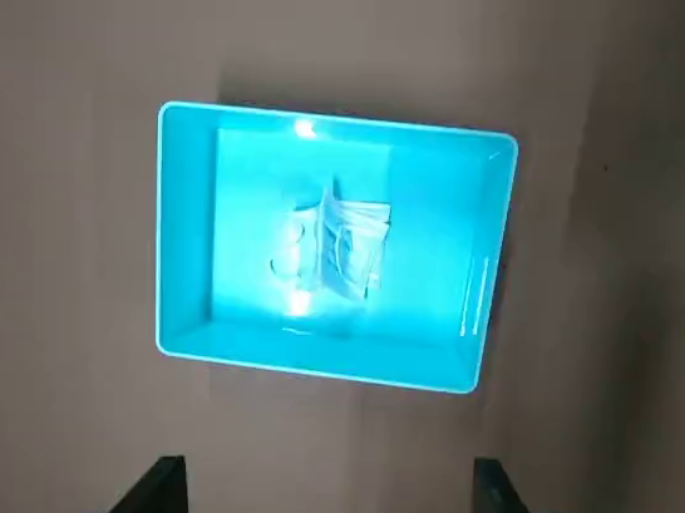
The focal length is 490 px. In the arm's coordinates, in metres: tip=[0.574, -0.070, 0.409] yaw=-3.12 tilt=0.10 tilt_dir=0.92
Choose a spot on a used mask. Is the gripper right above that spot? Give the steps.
Used mask: at (344, 245)
Where the gripper would land: (378, 281)
Error right in the picture ~ -0.037 m
Error up in the picture ~ 0.042 m
Picture right, in the arm's axes = (cos(yaw), sin(yaw)) = (cos(-3.12), sin(-3.12)) = (-1.000, -0.022)
Picture up, in the arm's axes = (-sin(yaw), cos(yaw)) = (0.022, -1.000)
Move = error right * picture right + error up * picture up = -0.037 * (-1.000, -0.022) + 0.042 * (0.022, -1.000) = (0.038, -0.041) m
New position = tip + move = (0.574, -0.070) + (0.038, -0.041) = (0.612, -0.111) m
Length of the move = sqrt(0.038**2 + (-0.041)**2) = 0.056 m
Lined up (within 0.02 m)? 0.056 >= 0.02, so no
